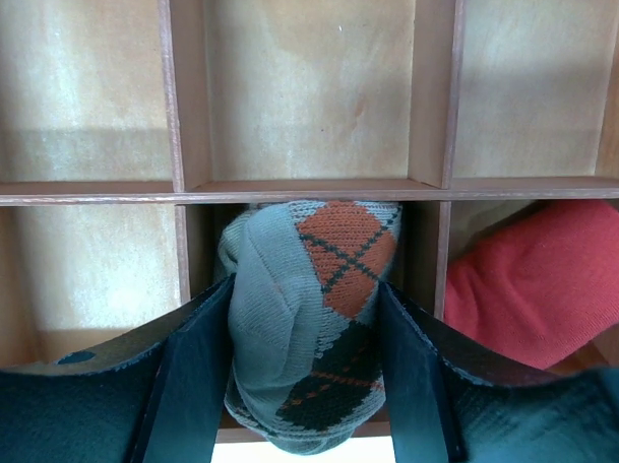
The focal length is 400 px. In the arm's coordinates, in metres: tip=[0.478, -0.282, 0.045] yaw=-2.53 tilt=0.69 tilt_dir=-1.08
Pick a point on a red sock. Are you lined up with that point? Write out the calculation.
Red sock: pixel (561, 274)
Going straight down, the gripper lands at: (308, 288)
Gap right in the picture ≈ 0.091 m
Gap up in the picture ≈ 0.007 m
Picture right, in the arm's axes = (cos(yaw), sin(yaw)) = (cos(-2.53), sin(-2.53)) = (-0.819, -0.574)
Picture up, in the arm's axes = (-sin(yaw), cos(yaw)) = (0.574, -0.819)
Move = gap right × picture right + gap up × picture up = 0.091 × (-0.819, -0.574) + 0.007 × (0.574, -0.819) = (-0.071, -0.058) m
New position = tip + move = (0.478, -0.282) + (-0.071, -0.058) = (0.407, -0.340) m
Distance to move = √((-0.071)² + (-0.058)²) = 0.092 m
Lined up (within 0.02 m)? 0.092 ≥ 0.02, so no
